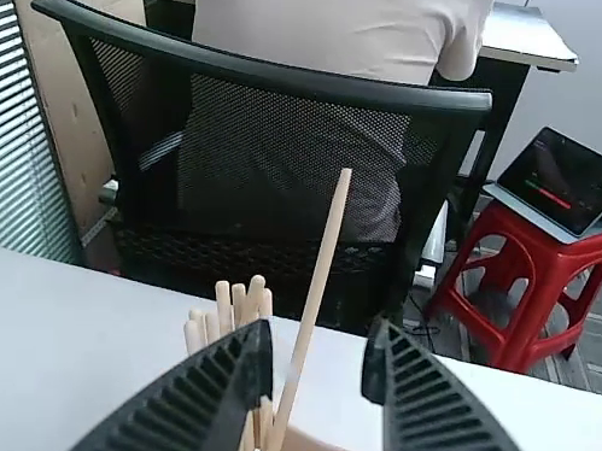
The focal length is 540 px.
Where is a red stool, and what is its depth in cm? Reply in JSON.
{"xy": [532, 256], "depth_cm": 129.3}
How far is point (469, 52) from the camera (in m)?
0.752
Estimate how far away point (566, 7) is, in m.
1.692
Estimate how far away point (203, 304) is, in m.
0.511
